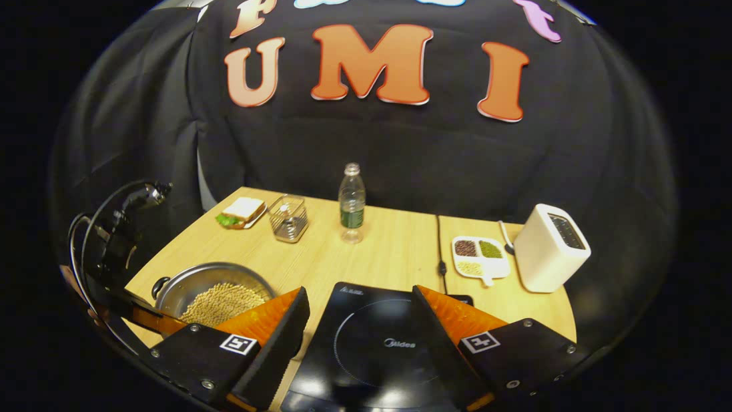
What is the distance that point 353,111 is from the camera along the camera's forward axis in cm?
52.5

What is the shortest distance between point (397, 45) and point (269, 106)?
42.8 centimetres

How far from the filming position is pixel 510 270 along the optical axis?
1.498ft

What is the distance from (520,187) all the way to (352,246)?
0.57 metres

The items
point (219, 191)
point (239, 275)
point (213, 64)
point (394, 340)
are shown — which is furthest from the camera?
point (219, 191)

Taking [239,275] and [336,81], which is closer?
[239,275]

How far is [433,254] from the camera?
1.767 feet

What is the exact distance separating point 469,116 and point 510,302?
0.54 metres

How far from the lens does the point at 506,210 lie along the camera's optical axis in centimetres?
63.3

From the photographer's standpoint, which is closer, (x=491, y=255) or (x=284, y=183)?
(x=491, y=255)

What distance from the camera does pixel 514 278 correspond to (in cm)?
43.7

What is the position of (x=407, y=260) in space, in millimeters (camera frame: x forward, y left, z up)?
(516, -104, -156)

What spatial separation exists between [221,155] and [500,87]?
1.02 m

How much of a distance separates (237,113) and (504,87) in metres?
0.84

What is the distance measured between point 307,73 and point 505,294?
0.82 metres

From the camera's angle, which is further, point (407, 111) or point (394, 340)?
point (407, 111)

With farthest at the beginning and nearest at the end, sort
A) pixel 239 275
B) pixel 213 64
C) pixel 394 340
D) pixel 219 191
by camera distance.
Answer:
pixel 219 191
pixel 213 64
pixel 239 275
pixel 394 340

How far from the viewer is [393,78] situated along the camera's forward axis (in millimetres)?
440

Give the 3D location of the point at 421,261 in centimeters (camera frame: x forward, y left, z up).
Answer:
(51.4, -14.1, -16.0)

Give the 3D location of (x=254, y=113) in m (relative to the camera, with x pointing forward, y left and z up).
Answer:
(0.576, 0.368, 0.344)

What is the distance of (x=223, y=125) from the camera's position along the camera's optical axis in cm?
63.2

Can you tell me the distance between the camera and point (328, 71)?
45.0 centimetres

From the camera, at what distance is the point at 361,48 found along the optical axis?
39.3 cm
